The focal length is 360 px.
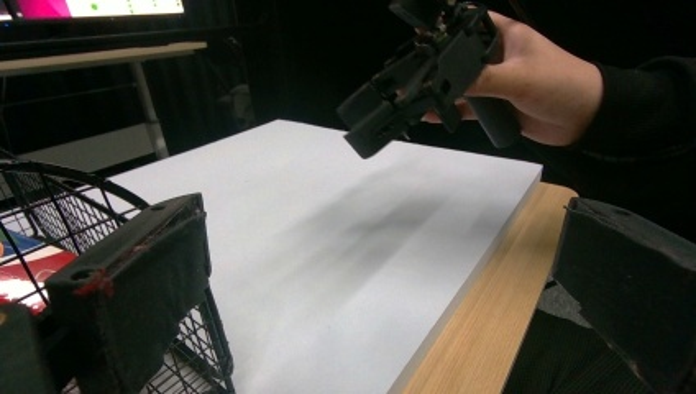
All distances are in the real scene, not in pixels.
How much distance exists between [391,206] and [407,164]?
0.119 m

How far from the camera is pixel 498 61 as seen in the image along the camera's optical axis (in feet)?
0.842

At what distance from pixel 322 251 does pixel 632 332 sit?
27.3 cm

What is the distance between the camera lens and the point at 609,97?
253 millimetres

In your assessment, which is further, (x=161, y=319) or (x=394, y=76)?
(x=394, y=76)

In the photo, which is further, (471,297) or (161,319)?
(471,297)

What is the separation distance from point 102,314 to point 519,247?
1.144 feet

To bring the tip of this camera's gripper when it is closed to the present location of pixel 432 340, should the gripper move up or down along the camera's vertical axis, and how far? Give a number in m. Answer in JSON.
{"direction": "down", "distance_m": 0.091}

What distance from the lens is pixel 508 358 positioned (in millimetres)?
231

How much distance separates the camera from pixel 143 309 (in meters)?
0.065

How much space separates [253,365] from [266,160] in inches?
14.40

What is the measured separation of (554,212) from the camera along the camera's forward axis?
0.388m

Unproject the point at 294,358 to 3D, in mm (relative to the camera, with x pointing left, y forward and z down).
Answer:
(34, 226, 103)

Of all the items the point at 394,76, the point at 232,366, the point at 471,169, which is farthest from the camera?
the point at 471,169

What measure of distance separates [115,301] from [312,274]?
0.246m

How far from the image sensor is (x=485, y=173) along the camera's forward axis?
0.463m

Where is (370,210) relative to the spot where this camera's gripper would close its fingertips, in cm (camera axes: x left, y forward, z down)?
(-1.4, 27.8, 0.7)

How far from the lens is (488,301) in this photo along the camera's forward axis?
0.910ft

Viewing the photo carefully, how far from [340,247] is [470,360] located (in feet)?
0.483

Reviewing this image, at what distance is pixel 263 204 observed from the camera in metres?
0.418

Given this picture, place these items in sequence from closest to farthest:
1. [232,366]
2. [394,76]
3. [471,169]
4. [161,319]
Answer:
[161,319] → [232,366] → [394,76] → [471,169]

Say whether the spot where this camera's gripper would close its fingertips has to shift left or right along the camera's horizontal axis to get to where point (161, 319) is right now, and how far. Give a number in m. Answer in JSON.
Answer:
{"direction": "left", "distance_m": 0.046}

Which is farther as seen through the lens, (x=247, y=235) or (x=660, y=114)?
(x=247, y=235)

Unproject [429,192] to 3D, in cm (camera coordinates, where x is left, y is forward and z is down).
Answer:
(-9.6, 42.2, -0.5)

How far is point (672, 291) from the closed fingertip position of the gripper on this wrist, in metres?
0.071

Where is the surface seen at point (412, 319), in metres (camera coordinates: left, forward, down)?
(-0.045, 0.251, 0.086)

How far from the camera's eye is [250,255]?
1.078 ft
